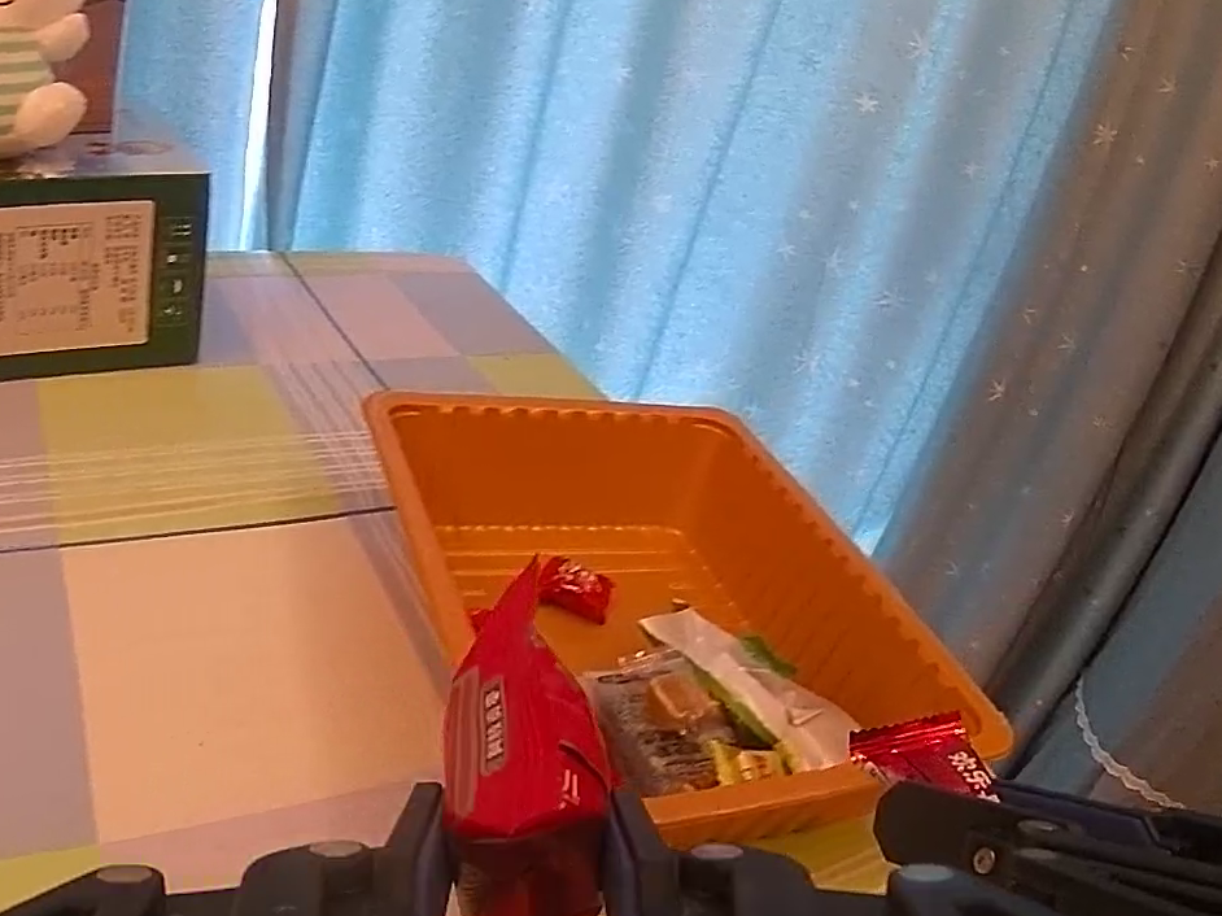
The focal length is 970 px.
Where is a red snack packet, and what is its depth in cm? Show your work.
Pixel: (524, 757)
Edges: (445, 790), (606, 784)
Apparent size = √((606 - 445)² + (790 - 784)²) = 161 px
Actual size ≈ 2.2 cm
Distance = focal length × actual size / apparent size = 970 × 2.2 / 161 = 13.3 cm
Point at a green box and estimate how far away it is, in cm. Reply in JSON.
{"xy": [62, 258], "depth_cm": 50.9}
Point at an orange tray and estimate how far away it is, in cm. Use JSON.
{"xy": [675, 505], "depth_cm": 54.7}
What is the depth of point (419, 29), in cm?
80.1
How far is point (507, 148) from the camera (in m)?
0.86
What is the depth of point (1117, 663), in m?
1.18
